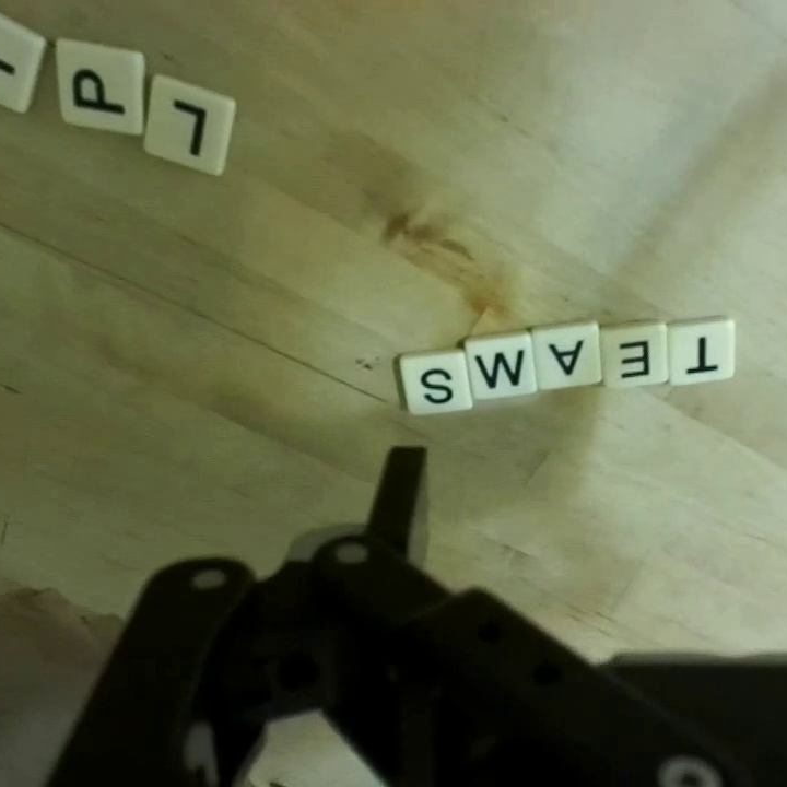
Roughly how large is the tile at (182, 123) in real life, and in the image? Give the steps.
Real size ~ 1.9 cm
Edge pixels: (149, 113), (230, 137)
Size in pixels = sqrt((230 - 149)**2 + (137 - 113)**2) = 84 px
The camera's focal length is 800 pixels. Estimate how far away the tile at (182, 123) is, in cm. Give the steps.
Distance from the camera = focal length * real size / size in pixels = 800 * 1.9 / 84 = 18.1 cm
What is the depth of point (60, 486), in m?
0.246
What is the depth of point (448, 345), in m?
0.226
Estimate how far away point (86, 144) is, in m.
0.196
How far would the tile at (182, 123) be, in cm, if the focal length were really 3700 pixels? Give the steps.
Distance from the camera = focal length * real size / size in pixels = 3700 * 1.9 / 84 = 83.7 cm
